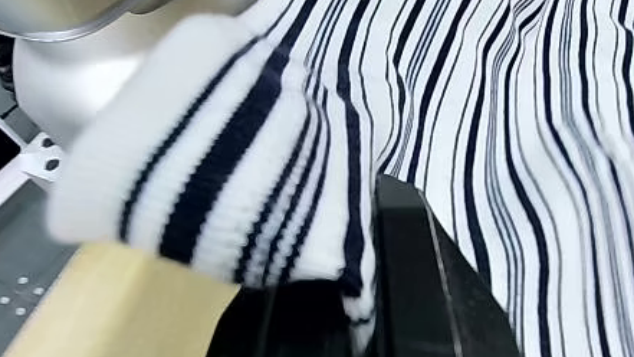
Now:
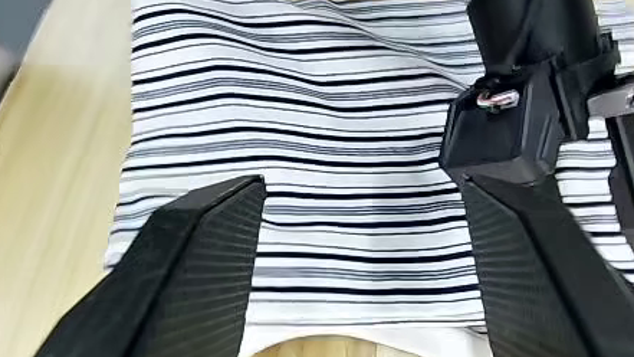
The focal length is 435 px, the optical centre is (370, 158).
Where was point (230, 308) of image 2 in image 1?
on the gripper
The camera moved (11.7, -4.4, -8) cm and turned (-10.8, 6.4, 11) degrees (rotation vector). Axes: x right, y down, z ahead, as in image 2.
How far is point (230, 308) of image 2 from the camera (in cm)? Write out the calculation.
Same point in image 1: it moves with the camera, so can't triangulate
Estimated depth ≈ 8.4 cm
